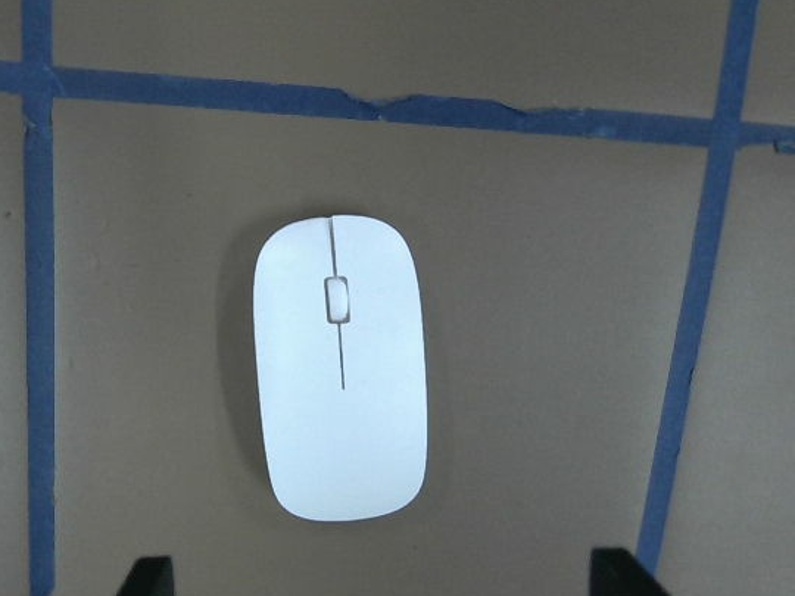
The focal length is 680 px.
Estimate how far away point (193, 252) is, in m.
0.244
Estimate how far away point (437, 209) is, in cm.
24.4
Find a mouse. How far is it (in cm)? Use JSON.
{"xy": [334, 290], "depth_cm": 22.9}
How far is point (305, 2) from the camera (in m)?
0.228
